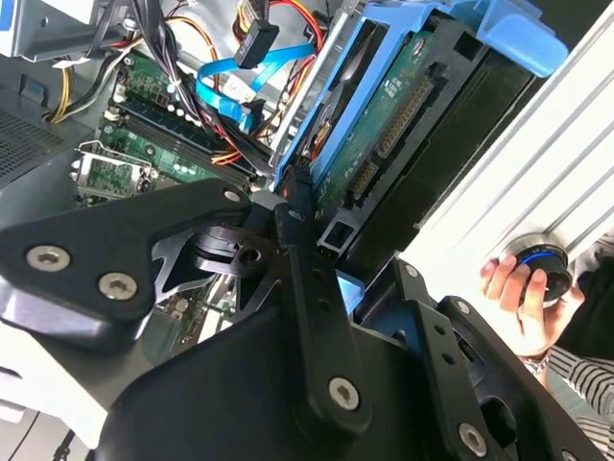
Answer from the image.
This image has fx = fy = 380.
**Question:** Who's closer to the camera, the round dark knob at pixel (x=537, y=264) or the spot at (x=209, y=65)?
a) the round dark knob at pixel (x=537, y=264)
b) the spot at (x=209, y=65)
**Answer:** b

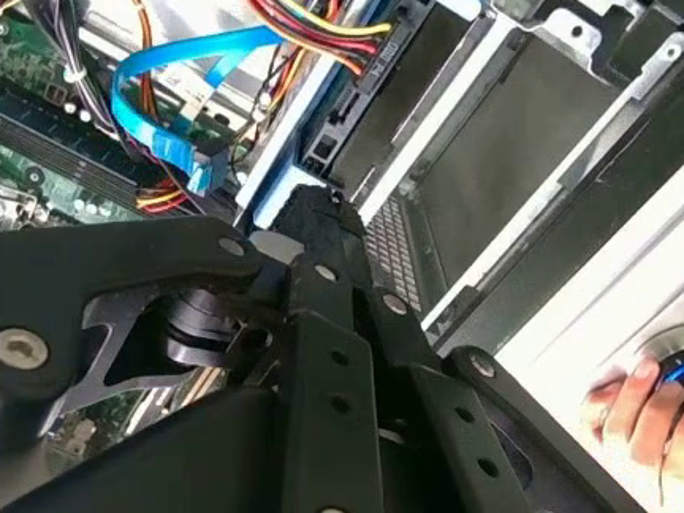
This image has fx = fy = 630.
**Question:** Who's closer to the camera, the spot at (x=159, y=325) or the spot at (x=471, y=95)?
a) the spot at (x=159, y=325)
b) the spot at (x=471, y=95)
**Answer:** a

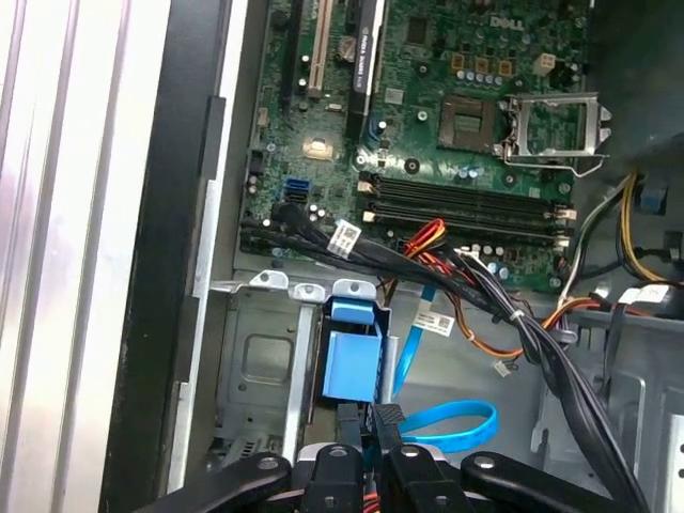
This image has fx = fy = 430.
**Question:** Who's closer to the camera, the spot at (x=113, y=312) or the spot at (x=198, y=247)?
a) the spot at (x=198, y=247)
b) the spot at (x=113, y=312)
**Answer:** a

